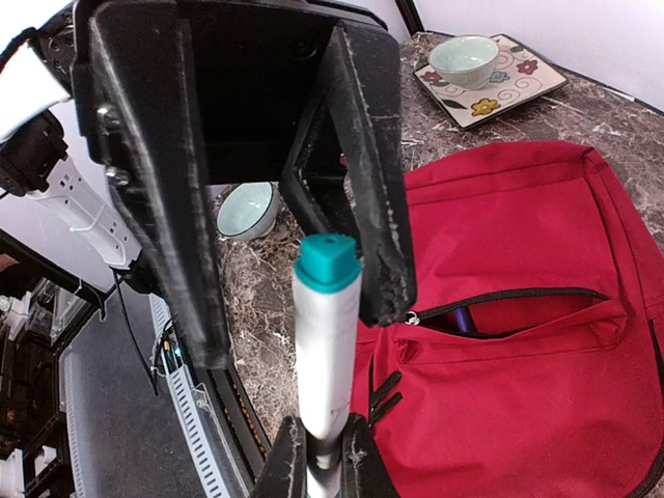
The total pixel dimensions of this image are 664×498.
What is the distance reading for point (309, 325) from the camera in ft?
0.21

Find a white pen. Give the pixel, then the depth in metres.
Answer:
(324, 363), 0.068 metres

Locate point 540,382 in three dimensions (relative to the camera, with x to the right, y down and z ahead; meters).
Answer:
(0.194, 0.118, 0.261)

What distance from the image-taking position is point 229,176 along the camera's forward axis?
11.9 cm

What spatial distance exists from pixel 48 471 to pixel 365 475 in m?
0.90

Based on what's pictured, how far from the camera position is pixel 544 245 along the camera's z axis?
0.974ft

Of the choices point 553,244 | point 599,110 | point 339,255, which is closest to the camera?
point 339,255

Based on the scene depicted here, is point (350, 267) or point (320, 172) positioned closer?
point (350, 267)

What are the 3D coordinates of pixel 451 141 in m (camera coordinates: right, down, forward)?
(0.193, -0.162, 0.491)

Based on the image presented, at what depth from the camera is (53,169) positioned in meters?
0.33

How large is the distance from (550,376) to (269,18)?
332 mm

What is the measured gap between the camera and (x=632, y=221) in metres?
0.27

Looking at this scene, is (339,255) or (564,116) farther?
(564,116)

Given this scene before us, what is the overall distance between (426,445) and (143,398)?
0.47 meters

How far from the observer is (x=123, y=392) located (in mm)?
552

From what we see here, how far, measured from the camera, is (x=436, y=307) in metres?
0.31

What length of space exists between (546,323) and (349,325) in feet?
0.99

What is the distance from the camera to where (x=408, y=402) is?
0.31 m
